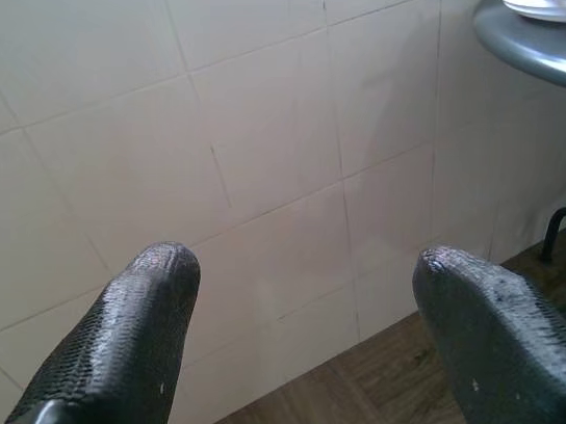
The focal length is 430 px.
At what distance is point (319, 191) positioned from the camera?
70.1cm

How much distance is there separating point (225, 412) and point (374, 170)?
1.952 feet

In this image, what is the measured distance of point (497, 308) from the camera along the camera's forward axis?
0.069m

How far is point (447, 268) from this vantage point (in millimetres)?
87

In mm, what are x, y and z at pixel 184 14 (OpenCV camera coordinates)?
(-109, -220, 470)

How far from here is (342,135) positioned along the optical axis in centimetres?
66.1

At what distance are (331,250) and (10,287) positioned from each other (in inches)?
20.01

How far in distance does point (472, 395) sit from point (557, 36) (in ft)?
1.504

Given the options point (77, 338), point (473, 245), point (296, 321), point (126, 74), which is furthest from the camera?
point (473, 245)

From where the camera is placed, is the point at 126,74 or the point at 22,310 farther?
the point at 22,310

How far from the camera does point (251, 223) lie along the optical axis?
66.8 cm

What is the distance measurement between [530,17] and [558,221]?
829mm

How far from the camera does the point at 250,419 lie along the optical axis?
34.90 inches

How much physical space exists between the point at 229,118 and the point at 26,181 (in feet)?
0.827

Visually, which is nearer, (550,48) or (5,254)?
(550,48)

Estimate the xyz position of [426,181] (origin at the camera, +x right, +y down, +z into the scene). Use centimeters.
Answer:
(27.5, -5.9, 81.6)

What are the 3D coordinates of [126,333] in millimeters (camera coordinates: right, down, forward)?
(-24, 18, 64)

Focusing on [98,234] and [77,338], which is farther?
[98,234]

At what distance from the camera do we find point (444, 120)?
754mm

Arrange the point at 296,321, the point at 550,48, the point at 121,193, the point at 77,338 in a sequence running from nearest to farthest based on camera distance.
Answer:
1. the point at 77,338
2. the point at 550,48
3. the point at 121,193
4. the point at 296,321

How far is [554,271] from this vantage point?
1.095 meters

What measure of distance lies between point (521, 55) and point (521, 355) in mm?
437

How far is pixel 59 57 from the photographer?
43.7 cm
